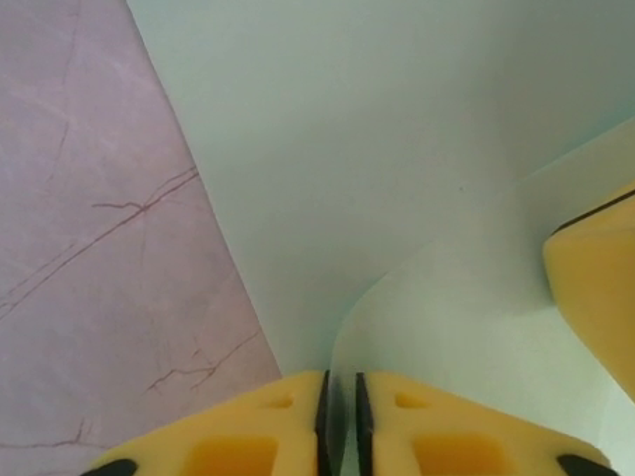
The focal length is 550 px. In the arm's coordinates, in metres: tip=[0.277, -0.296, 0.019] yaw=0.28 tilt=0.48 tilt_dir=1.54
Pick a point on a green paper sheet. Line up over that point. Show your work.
Green paper sheet: pixel (421, 53)
Going straight down, the gripper lands at: (342, 397)
Offset right in the image ≈ 0.014 m
Offset up in the image ≈ 0.058 m
Image right, in the arm's axes = (cos(yaw), sin(yaw)) = (cos(0.28), sin(0.28)) = (0.961, 0.276)
Image up, in the arm's axes = (-sin(yaw), cos(yaw)) = (-0.276, 0.961)
Move = offset right · image right + offset up · image up = 0.014 · (0.961, 0.276) + 0.058 · (-0.276, 0.961) = (-0.003, 0.060) m
Goal = tip + move = (0.277, -0.296) + (-0.003, 0.060) = (0.274, -0.236) m
Length of the move = √((-0.003)² + 0.060²) = 0.060 m
Lined up before moving (within 0.02 m)? 0.060 ≥ 0.02, so no
